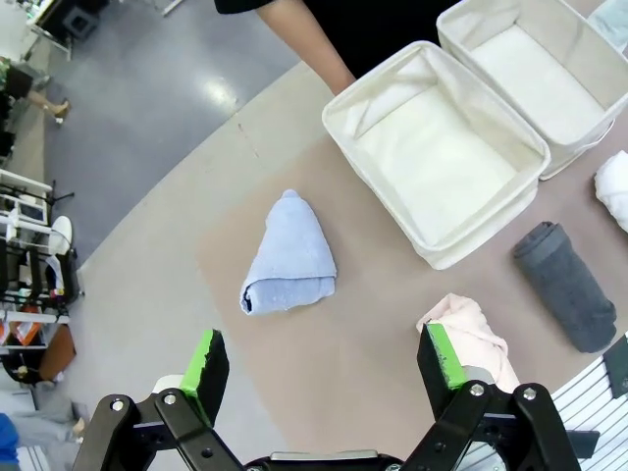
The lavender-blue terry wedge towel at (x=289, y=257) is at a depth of 50.1 cm.
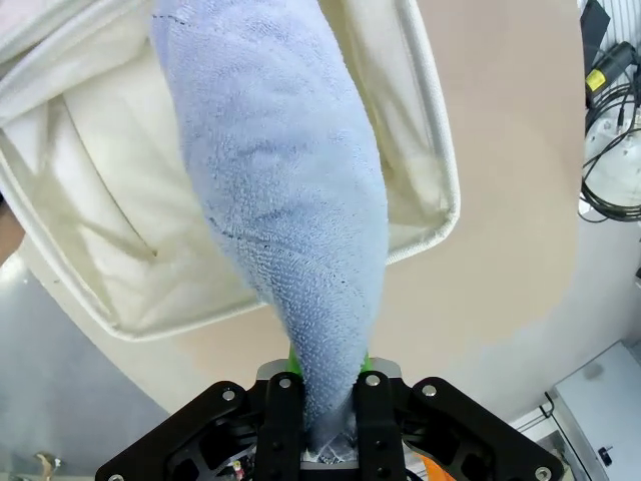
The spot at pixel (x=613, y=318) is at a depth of 253.1 cm.
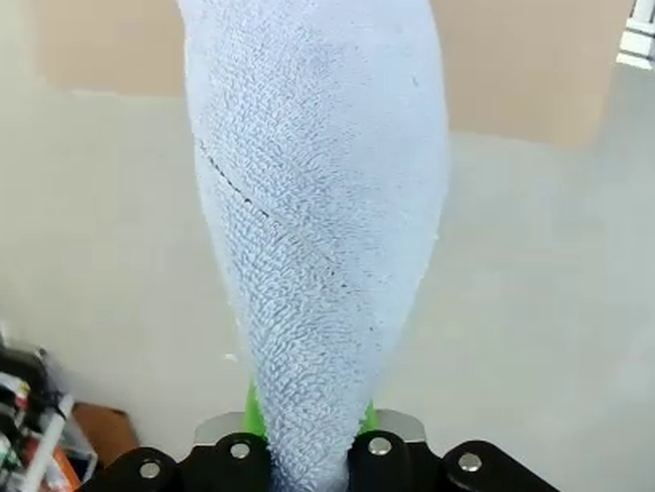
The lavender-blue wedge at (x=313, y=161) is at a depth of 11.7 cm.
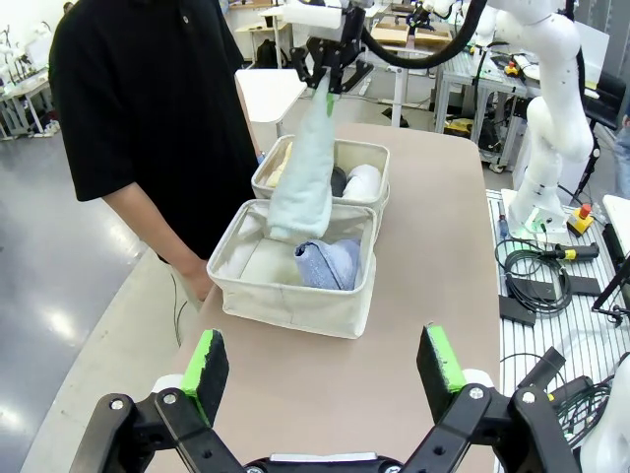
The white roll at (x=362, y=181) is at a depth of 79.5 cm.
